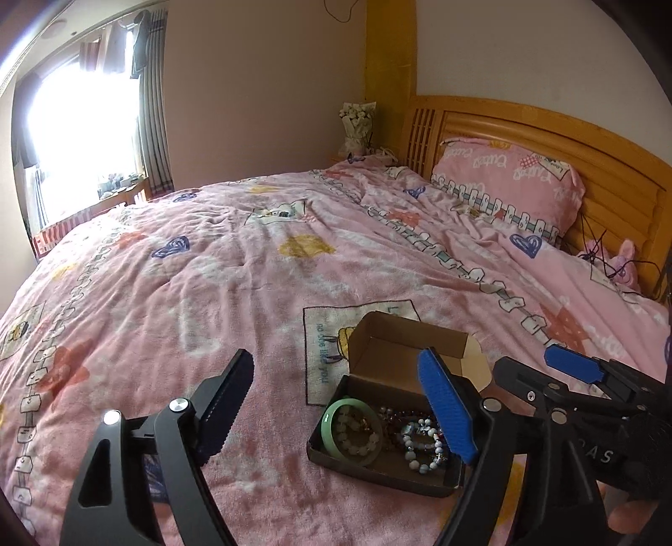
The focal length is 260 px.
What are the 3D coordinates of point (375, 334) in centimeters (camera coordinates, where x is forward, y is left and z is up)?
(36.5, -5.9, -6.4)

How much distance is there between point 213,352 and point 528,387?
1.160ft

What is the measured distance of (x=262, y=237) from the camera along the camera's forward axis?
609 mm

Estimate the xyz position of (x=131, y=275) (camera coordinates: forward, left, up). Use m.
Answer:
(0.475, 0.483, 0.033)

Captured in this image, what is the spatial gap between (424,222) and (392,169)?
0.680 m

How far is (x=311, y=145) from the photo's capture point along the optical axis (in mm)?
1674

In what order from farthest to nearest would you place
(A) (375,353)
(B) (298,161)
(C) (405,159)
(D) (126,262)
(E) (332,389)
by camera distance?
1. (B) (298,161)
2. (C) (405,159)
3. (D) (126,262)
4. (A) (375,353)
5. (E) (332,389)

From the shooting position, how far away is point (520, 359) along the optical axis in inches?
12.51

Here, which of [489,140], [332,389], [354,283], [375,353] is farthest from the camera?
[489,140]

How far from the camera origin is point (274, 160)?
1647 mm

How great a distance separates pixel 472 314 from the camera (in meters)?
0.403

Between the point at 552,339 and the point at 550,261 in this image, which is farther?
the point at 550,261

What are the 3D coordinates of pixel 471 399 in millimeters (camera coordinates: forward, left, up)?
(80, -51, -41)

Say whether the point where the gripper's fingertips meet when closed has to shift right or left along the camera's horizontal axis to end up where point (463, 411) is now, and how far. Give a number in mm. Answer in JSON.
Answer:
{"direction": "right", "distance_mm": 45}

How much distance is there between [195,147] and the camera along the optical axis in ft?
4.593

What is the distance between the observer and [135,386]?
25.9cm

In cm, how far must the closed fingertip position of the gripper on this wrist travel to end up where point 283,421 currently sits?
17.4

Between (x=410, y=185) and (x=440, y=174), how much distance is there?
166 mm

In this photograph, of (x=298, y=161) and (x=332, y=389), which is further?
(x=298, y=161)

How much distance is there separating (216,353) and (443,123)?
4.574 ft

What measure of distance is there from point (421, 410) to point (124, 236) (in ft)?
3.192

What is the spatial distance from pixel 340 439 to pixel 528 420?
0.211m

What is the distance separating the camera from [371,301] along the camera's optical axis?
0.427 metres

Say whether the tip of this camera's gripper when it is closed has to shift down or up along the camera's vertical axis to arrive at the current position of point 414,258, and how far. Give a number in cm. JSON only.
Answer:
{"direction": "up", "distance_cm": 10.1}

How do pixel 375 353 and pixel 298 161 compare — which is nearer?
pixel 375 353

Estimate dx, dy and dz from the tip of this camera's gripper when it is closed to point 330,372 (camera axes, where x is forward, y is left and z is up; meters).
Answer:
(0.184, 0.004, -0.070)

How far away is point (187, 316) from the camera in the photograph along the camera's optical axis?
0.385 meters
